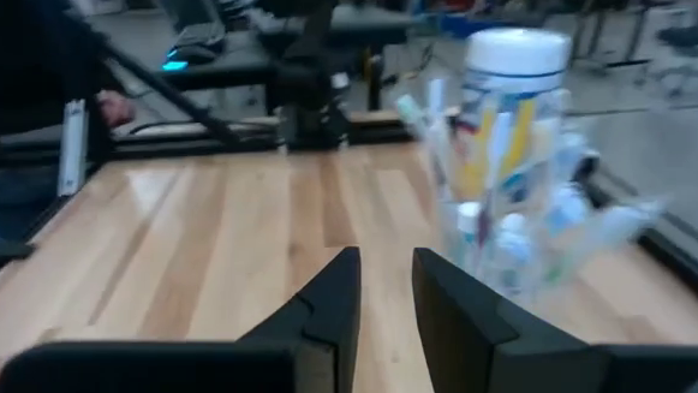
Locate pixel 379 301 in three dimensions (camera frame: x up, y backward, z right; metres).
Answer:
(-0.103, -0.385, 0.030)

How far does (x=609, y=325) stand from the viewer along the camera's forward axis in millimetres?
353

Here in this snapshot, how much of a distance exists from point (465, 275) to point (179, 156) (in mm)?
686

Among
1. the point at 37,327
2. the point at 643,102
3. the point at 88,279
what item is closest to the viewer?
the point at 37,327

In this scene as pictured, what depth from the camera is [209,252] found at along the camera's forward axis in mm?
452

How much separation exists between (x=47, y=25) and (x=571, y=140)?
685 millimetres

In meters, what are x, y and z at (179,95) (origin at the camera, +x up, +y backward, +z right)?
(0.166, -0.637, -0.278)

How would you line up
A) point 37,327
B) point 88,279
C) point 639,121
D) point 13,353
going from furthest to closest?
point 639,121 > point 88,279 > point 37,327 > point 13,353

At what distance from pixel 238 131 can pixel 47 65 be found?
0.326m

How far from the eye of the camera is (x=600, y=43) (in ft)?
15.713

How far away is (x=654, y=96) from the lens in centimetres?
361.9

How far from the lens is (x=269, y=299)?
15.32 inches

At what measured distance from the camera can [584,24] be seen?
4.866m

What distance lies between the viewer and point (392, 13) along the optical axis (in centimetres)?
123.2

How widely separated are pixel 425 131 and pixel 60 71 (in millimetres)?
556

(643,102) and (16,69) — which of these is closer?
(16,69)

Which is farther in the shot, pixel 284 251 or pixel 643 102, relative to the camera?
pixel 643 102

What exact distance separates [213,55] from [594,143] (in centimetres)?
272.0

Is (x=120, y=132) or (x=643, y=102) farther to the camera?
(x=643, y=102)

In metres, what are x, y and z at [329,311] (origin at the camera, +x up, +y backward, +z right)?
(-0.020, -0.069, -0.003)

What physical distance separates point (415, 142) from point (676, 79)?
4.744 metres

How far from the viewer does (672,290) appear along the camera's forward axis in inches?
15.28

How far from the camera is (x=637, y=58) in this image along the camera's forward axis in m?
4.326
